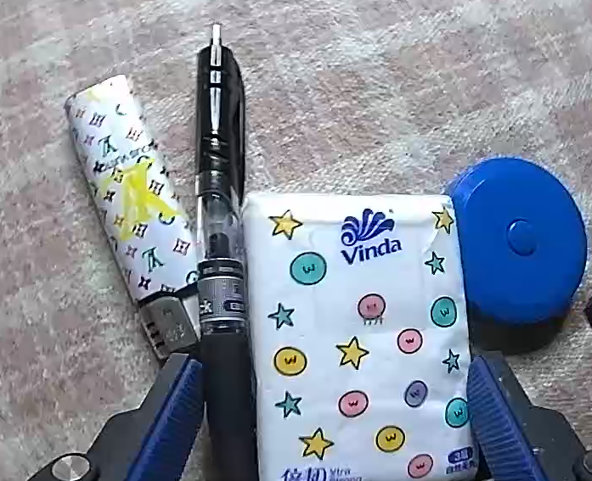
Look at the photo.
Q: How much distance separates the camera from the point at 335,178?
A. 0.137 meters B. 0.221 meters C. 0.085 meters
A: A
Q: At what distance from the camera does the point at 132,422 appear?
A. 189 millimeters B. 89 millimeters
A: B
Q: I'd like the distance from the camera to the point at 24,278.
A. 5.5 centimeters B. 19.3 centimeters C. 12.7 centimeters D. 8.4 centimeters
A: C
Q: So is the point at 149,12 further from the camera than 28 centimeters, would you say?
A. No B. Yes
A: A
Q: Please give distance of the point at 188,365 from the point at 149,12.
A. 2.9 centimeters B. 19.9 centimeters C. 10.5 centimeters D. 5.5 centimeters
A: C
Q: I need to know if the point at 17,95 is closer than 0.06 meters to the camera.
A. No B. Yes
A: A
